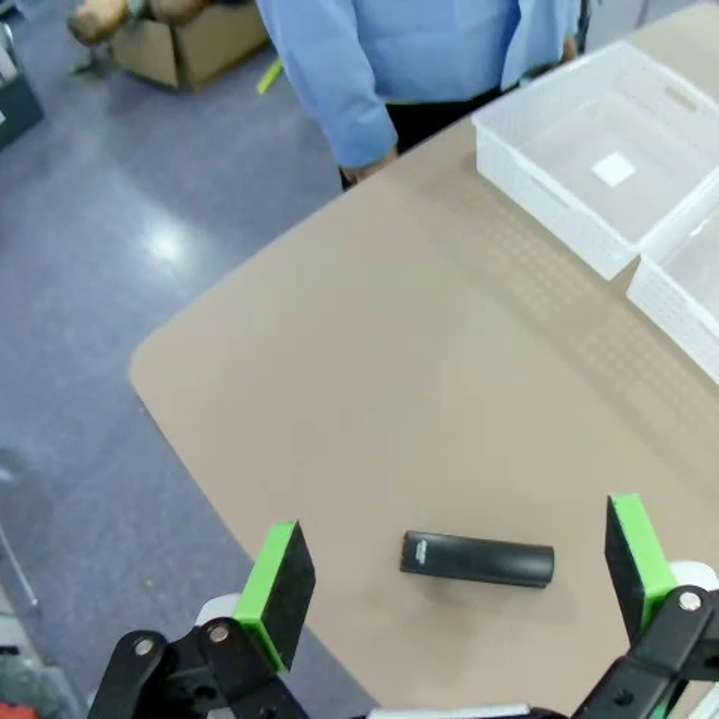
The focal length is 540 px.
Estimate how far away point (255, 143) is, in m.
1.797
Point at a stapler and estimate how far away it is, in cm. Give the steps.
Position in the image: (477, 559)
Edges: (401, 551), (553, 568)
Span in the image = sqrt((553 - 401)^2 + (568 - 551)^2) = 153 px
Actual span ≈ 11.5 cm
Distance = focal length * actual span / span in the image = 540 * 11.5 / 153 = 40.6 cm
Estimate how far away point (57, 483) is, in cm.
132.3
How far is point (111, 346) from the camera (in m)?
1.492
